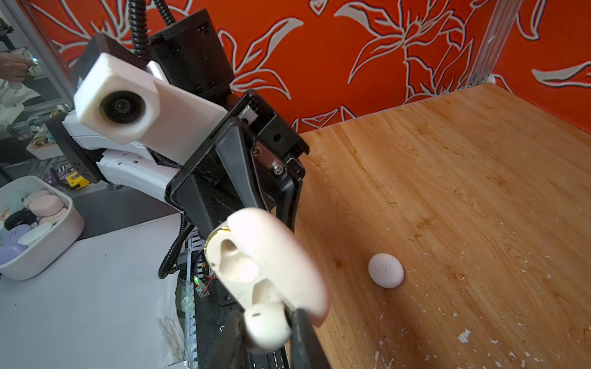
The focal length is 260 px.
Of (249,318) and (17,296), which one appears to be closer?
(249,318)

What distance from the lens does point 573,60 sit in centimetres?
62.7

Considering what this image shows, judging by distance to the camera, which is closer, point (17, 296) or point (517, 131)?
point (17, 296)

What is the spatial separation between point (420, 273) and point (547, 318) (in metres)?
0.147

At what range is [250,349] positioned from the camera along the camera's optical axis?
7.4cm

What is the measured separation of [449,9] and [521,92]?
0.924 ft

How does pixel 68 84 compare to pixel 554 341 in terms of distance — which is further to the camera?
pixel 68 84

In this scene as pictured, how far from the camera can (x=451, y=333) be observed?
0.374 metres

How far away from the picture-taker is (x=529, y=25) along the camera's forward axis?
2.241 feet

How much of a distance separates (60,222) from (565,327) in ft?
2.602

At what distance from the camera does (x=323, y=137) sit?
0.670 metres

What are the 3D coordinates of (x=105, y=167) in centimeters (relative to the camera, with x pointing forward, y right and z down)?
(40.2, -31.6, -2.6)

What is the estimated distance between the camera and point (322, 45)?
2.040ft

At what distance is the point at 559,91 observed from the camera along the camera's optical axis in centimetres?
66.7

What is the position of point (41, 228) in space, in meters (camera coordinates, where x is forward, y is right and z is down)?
(0.455, -0.488, 0.079)

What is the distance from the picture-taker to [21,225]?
473 millimetres

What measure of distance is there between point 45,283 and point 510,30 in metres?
1.178

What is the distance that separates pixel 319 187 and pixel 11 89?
4.209 ft

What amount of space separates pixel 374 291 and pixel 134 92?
0.401m

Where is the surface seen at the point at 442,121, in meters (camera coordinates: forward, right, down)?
(0.679, 0.353, -0.146)

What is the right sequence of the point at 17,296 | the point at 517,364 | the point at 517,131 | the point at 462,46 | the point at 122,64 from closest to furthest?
the point at 122,64
the point at 517,364
the point at 17,296
the point at 517,131
the point at 462,46

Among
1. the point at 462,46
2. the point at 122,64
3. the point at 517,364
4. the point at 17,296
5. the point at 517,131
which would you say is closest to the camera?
the point at 122,64

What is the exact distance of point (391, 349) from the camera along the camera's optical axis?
1.192ft
